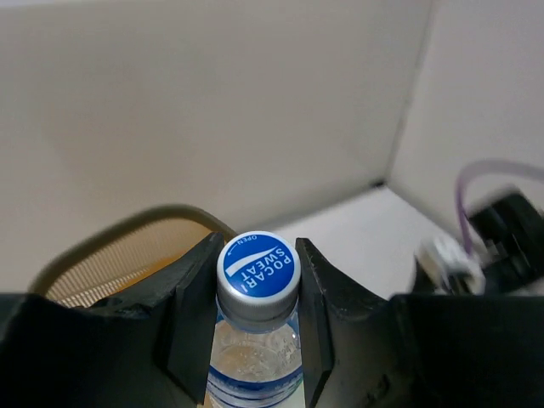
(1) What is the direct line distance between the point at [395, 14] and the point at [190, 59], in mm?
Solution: approx. 438 mm
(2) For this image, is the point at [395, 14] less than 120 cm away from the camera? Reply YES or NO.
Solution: YES
